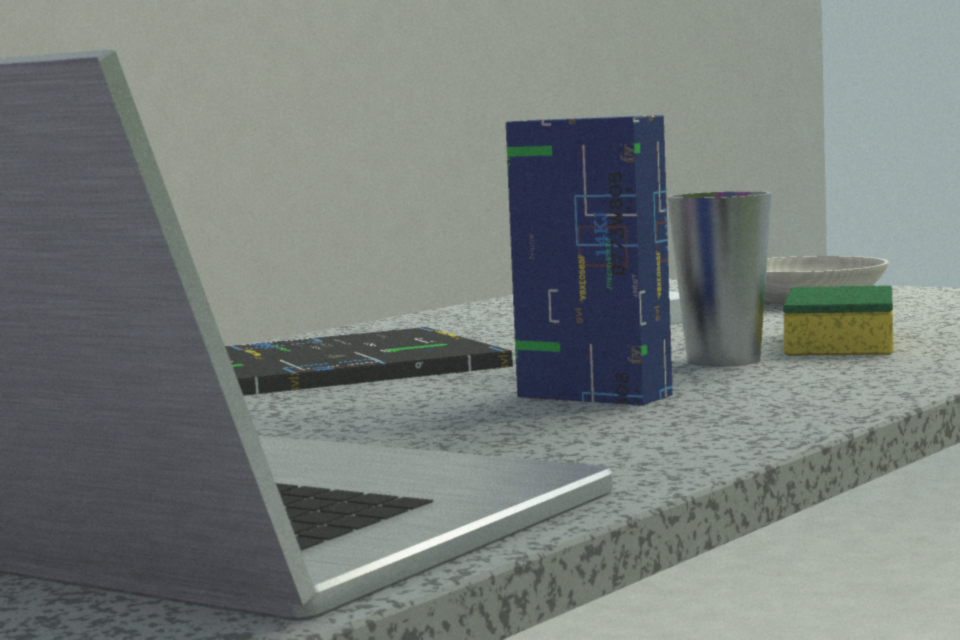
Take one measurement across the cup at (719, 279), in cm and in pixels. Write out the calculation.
True span ~ 11.8 cm
Edges: (719, 192), (719, 366)
Apparent span = 366 - 192 = 174 px
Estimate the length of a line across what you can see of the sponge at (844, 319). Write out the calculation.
True span ~ 7.3 cm
Edges: (783, 321), (892, 319)
Apparent span = sqrt((892 - 783)**2 + (321 - 319)**2) = 109 px
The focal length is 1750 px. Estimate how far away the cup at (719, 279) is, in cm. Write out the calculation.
Distance from the camera = focal length * true span / apparent span = 1750 * 11.8 / 174 = 118.7 cm
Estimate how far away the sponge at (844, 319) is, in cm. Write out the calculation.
Distance from the camera = focal length * true span / apparent span = 1750 * 7.3 / 109 = 117.2 cm
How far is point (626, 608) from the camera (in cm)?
315.4
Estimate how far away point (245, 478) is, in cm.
60.6
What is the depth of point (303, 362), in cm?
120.7
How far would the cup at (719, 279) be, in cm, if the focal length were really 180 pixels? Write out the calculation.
Distance from the camera = focal length * true span / apparent span = 180 * 11.8 / 174 = 12.2 cm
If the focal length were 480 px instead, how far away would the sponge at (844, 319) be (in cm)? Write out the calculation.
Distance from the camera = focal length * true span / apparent span = 480 * 7.3 / 109 = 32.1 cm
